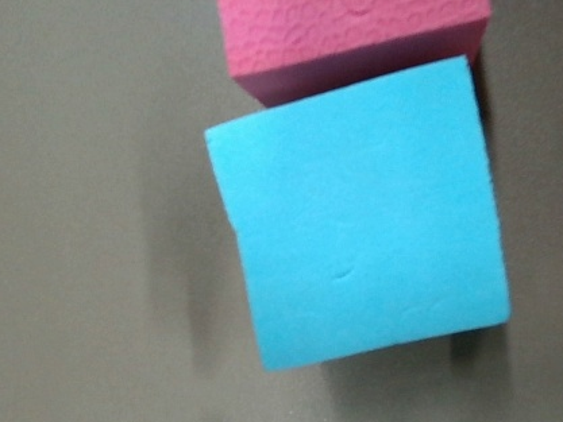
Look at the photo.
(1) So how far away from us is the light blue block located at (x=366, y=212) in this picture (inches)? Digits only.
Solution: 4.6
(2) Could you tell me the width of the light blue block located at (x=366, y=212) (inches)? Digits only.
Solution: 2.3
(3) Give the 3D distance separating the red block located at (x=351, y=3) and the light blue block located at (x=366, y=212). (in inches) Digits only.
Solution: 1.8
